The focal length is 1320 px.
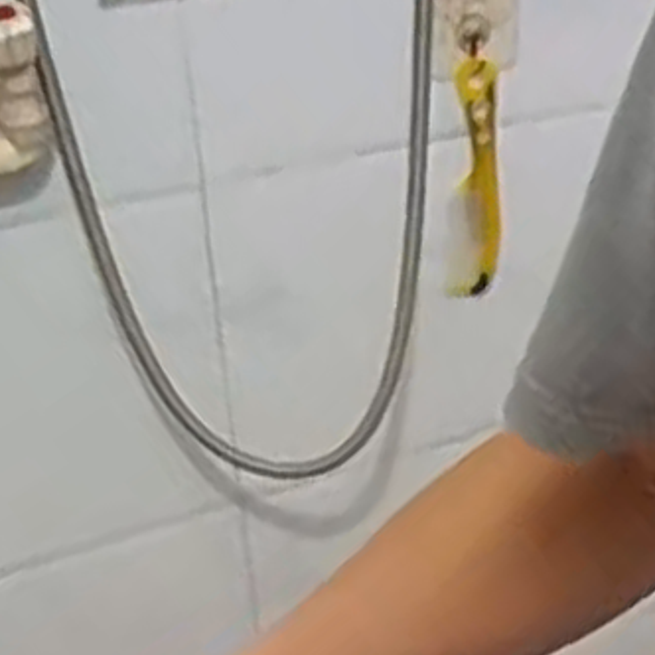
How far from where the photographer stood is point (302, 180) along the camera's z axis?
1033 millimetres

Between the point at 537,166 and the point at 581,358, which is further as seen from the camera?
the point at 537,166

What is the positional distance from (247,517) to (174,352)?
0.577 ft

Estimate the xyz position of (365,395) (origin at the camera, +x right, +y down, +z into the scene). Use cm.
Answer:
(3.4, 5.9, 114.5)

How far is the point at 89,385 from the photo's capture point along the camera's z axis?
1.04m

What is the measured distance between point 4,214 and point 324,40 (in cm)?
26.4

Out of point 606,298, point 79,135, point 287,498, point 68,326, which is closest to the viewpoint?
point 606,298

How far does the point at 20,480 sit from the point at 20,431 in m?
0.04

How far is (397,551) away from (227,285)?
63.5 cm

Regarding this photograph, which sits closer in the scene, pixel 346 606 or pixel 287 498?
pixel 346 606

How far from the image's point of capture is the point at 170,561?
1.11 meters

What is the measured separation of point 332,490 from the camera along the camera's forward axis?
1163mm

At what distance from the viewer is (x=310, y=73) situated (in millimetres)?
996

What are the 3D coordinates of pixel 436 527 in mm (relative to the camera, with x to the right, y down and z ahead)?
(36, 65, 427)

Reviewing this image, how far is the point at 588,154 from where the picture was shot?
110.3 cm

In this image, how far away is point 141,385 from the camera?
3.473 feet

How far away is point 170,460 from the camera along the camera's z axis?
1.09 metres

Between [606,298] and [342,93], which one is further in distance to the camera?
[342,93]

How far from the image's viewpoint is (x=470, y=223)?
1.07 m

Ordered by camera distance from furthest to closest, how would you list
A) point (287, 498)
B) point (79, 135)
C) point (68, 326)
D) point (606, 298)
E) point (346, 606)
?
point (287, 498) → point (68, 326) → point (79, 135) → point (346, 606) → point (606, 298)

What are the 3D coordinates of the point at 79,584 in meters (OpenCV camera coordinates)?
(-0.197, 0.206, 1.087)

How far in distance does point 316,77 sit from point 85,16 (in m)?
0.20

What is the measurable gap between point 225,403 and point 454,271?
0.22 m
